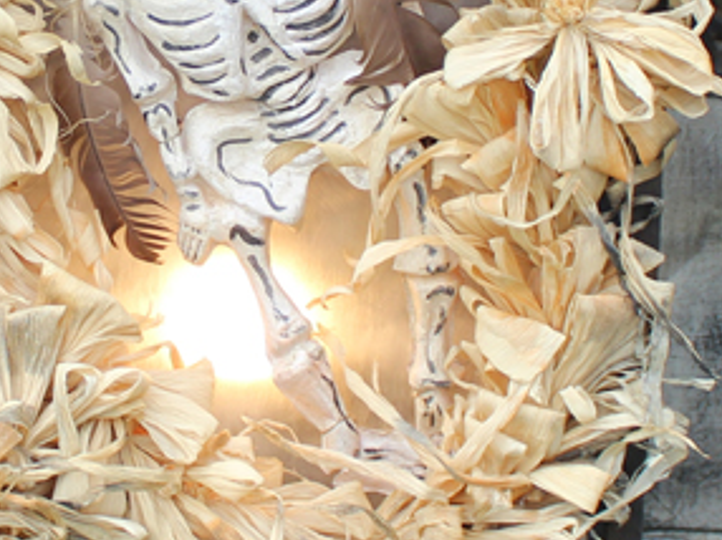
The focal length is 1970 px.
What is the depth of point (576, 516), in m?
1.02
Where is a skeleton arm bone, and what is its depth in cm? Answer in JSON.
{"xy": [155, 114], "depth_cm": 104.0}
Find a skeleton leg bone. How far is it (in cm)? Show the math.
Position in the image: (309, 362)
Edges: (230, 230), (377, 485)
Size in the image = √((377 − 230)² + (485 − 230)²) = 294 px
Actual size ≈ 15.9 cm
Depth = focal length × actual size ÷ size in the image = 1970 × 15.9 ÷ 294 = 106.5 cm
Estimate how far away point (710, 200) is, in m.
1.27
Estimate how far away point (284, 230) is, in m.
1.08
